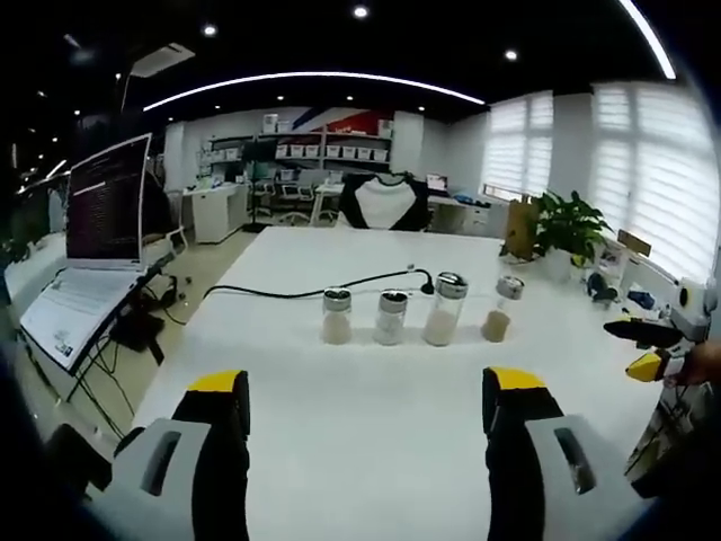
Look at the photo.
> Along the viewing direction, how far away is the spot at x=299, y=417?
Around 0.24 m
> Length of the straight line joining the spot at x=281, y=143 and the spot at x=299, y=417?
Around 5.29 m
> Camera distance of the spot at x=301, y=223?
Around 3.91 m
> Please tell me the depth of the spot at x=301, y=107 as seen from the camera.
Around 4.20 m
